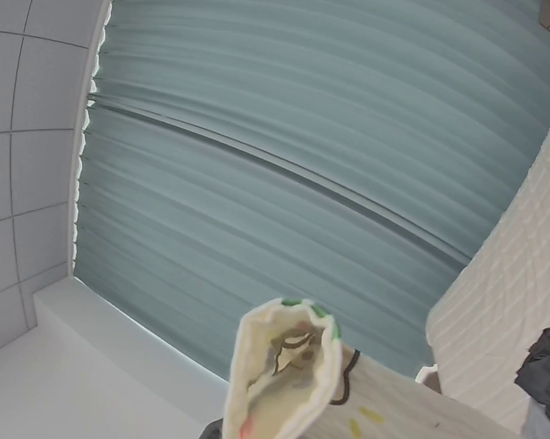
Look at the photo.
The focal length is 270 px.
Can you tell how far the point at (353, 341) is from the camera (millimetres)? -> I'd say 1548 mm.
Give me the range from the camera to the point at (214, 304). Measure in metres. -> I'd estimate 1.742 m.
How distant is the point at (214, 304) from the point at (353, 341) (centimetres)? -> Somewhere around 94.6 cm.
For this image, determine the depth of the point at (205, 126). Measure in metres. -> Somewhere near 1.502 m.
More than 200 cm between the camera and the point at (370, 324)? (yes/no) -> no
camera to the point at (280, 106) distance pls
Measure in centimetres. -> The depth is 138.3 cm.
